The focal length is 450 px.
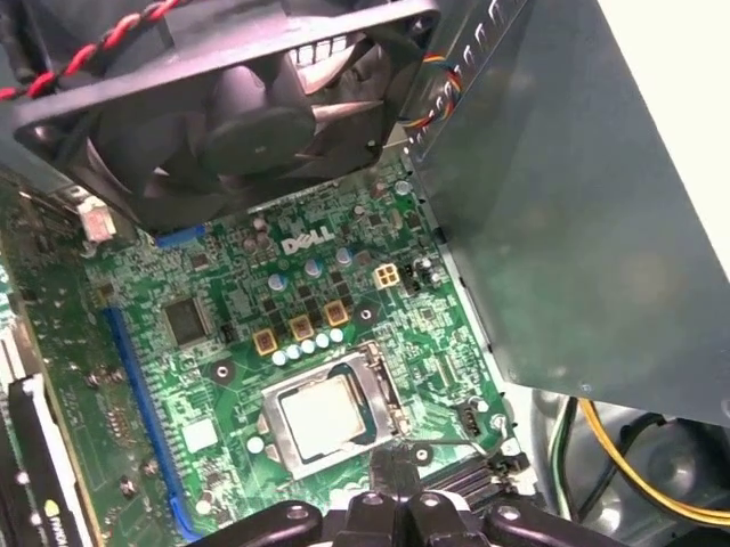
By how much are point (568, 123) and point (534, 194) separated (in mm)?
32

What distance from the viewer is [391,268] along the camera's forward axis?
226 mm

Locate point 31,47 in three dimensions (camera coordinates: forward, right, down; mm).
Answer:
(88, -66, -46)

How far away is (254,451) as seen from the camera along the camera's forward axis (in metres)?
0.211

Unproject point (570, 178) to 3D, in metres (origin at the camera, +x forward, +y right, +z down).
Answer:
(0.138, 0.063, -0.031)

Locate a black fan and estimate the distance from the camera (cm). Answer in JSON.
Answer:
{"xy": [245, 96], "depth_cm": 11.9}

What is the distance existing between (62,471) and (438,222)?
198 millimetres

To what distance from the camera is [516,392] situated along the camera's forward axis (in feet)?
0.806

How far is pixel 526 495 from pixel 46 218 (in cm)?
24.6

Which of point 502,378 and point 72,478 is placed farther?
point 502,378

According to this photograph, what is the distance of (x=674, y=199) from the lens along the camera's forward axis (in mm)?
107

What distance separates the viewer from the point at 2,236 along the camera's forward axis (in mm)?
148

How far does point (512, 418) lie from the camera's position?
0.799 feet

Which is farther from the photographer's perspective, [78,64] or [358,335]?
[358,335]

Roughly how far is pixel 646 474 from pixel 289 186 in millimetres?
249

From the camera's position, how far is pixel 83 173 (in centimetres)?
11.1

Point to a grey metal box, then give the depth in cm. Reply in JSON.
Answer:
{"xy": [572, 217], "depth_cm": 14.4}

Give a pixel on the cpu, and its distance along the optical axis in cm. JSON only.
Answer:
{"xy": [322, 413], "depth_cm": 21.5}

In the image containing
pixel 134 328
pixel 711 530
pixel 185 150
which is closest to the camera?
pixel 185 150

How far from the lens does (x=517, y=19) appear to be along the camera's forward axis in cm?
13.4
